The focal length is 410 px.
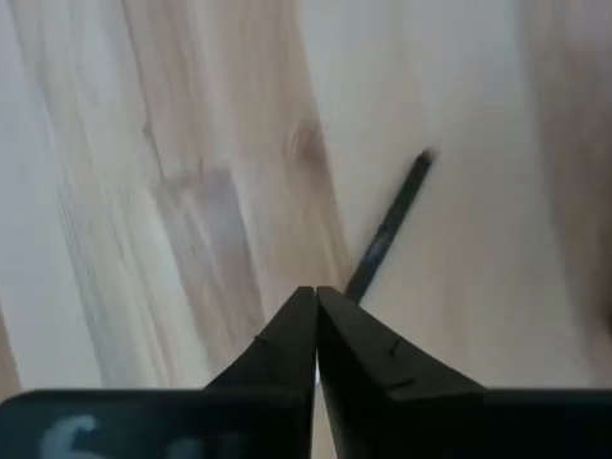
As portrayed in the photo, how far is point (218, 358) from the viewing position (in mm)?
191

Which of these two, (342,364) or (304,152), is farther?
(304,152)

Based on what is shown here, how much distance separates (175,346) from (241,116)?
0.364 feet

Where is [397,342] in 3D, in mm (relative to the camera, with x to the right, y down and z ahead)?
(16, 20, 74)

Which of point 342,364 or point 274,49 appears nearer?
point 342,364

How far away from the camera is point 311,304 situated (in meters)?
0.093

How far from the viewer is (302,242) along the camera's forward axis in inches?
7.29

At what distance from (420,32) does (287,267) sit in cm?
11.5

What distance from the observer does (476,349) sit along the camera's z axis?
0.603 feet

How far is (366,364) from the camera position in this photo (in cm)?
6.6

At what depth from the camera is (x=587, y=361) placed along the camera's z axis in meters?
0.182

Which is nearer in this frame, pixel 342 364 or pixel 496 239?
pixel 342 364

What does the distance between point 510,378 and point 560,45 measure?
141mm

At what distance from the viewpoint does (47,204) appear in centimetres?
19.1

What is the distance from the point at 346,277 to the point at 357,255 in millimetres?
11

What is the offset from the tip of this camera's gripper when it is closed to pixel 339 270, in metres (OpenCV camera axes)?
(0.011, -0.002, 0.075)

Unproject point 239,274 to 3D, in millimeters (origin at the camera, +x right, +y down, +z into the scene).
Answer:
(-31, 21, 188)

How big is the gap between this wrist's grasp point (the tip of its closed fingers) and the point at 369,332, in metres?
0.032

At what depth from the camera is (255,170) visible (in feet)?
0.604

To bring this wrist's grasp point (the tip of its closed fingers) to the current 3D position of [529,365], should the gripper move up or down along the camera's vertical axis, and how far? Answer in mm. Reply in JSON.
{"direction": "down", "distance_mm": 39}

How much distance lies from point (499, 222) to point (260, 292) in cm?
10.8

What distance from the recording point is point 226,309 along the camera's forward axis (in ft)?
0.620

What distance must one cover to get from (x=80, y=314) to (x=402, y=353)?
177 mm

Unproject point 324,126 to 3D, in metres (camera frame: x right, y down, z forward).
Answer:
(0.008, -0.045, 0.181)

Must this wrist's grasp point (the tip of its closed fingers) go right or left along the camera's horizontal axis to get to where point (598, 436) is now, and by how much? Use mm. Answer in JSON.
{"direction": "right", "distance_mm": 22}
